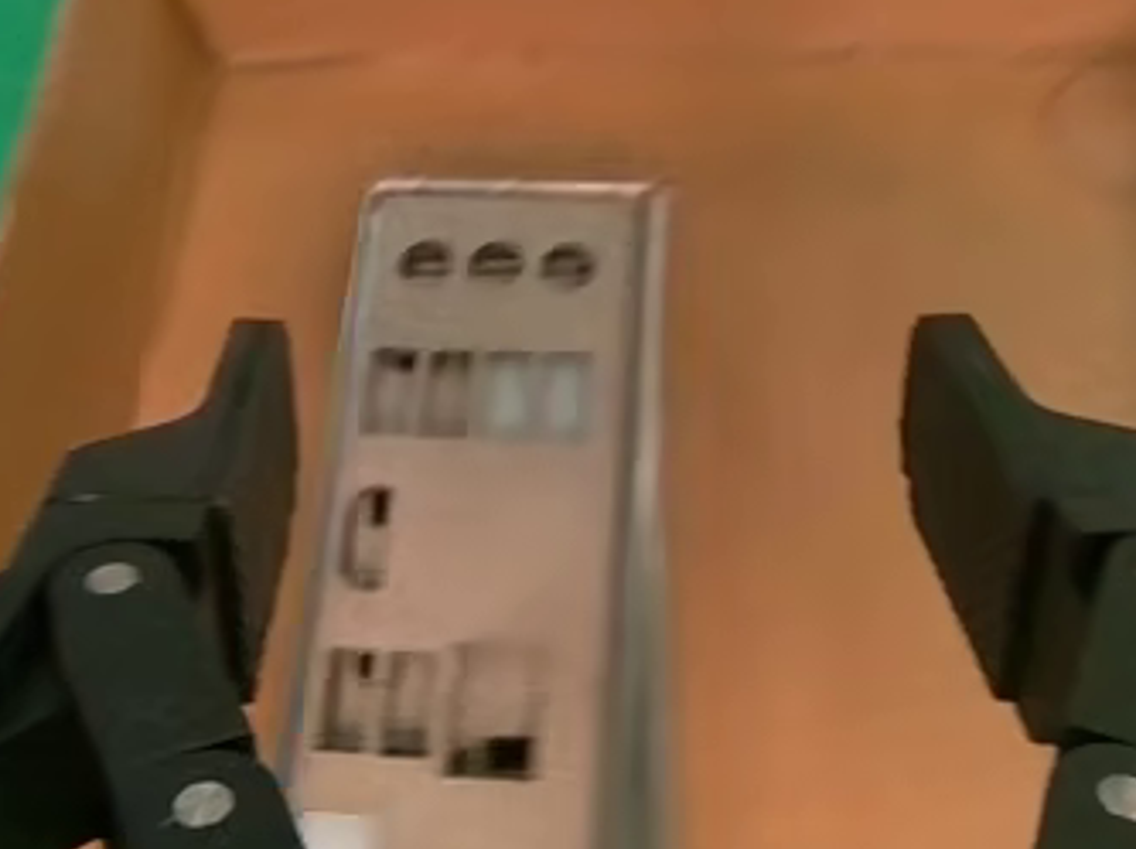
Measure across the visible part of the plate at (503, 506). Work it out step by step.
Physical size ≈ 5.0 cm
Opposite edges: (306, 602), (661, 605)
Apparent size = √((661 − 306)² + (605 − 602)²) = 355 px
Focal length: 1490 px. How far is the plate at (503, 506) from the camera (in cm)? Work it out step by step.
Distance = focal length × physical size / apparent size = 1490 × 5.0 / 355 = 21.0 cm
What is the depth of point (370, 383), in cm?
22.4
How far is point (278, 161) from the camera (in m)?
0.261
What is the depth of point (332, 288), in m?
0.247
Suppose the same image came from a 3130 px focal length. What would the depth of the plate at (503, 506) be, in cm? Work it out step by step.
Distance = focal length × physical size / apparent size = 3130 × 5.0 / 355 = 44.1 cm
